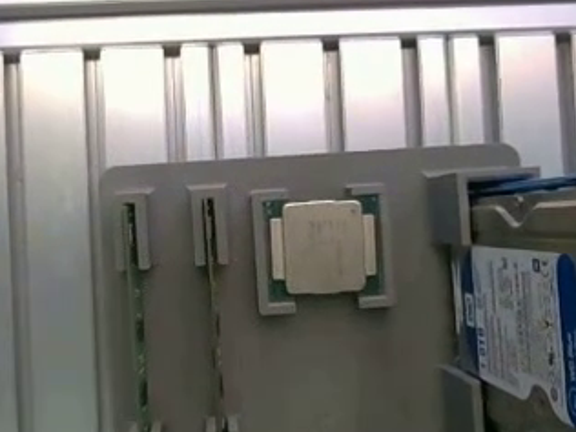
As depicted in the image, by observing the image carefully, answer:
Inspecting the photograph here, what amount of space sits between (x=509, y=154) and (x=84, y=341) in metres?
0.23

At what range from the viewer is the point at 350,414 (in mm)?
353

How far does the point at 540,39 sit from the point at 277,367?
21.3cm

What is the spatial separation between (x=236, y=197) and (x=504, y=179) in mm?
122

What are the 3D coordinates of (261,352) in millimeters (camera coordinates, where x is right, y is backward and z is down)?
(-13, -347, 66)

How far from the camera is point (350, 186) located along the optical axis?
1.140 ft

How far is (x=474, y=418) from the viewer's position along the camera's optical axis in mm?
323

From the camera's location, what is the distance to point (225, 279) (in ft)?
1.13

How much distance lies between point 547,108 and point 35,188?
0.26m

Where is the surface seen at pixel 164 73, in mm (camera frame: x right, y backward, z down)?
(-62, -355, -71)

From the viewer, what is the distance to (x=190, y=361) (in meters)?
0.34

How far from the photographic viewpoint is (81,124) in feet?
1.14

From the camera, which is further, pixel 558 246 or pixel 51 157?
pixel 51 157

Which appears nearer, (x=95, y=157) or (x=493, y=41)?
(x=95, y=157)

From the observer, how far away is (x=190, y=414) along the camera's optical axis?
342 mm

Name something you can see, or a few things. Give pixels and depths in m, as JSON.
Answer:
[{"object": "processor chip", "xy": [321, 252], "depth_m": 0.339}, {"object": "blue-labelled hard drive", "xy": [551, 341], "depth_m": 0.263}, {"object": "holder", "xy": [396, 365], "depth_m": 0.356}]

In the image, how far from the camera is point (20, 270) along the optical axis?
1.126 feet

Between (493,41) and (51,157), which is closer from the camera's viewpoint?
(51,157)
